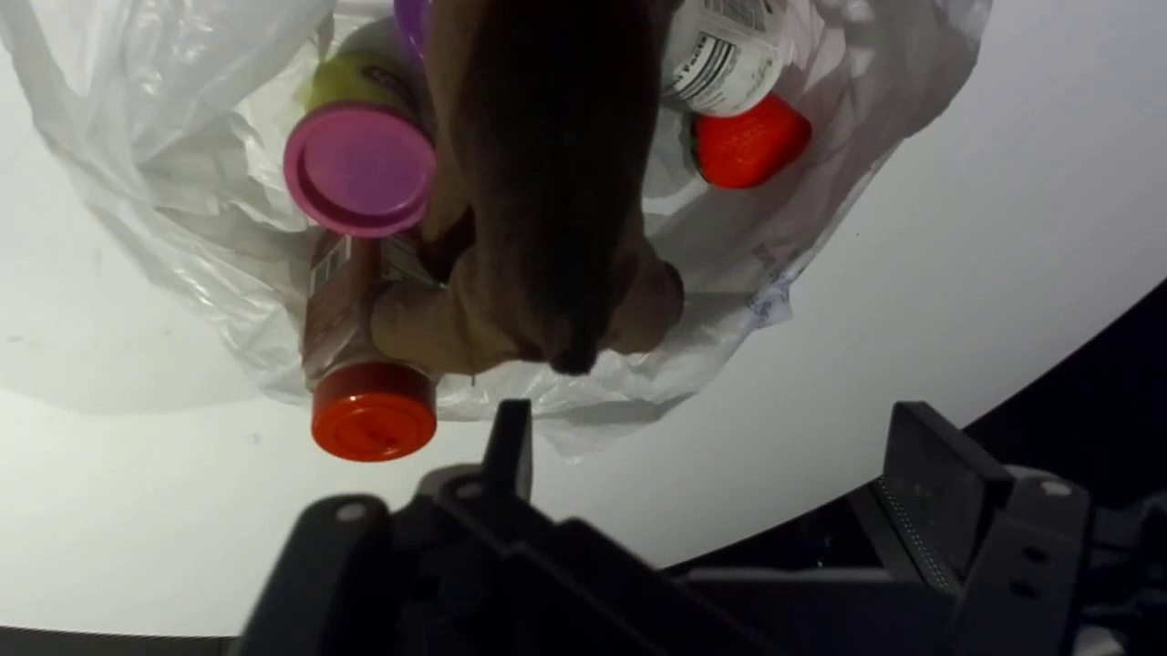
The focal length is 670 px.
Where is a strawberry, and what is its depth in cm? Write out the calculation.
Position in the image: (752, 141)
Edge pixels: (696, 161), (810, 125)
Size in pixels = √((810 − 696)² + (161 − 125)²) = 120 px
Actual size ≈ 4.7 cm
Distance from the camera = focal length × actual size ÷ size in pixels = 670 × 4.7 ÷ 120 = 26.2 cm
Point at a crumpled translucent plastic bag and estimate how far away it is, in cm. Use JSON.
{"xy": [201, 101], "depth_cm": 20.4}
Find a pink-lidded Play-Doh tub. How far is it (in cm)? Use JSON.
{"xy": [360, 169], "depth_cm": 22.6}
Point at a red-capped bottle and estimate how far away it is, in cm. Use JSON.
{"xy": [374, 425], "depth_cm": 23.8}
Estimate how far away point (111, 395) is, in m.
0.35
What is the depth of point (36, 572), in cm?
45.2
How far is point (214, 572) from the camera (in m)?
0.51
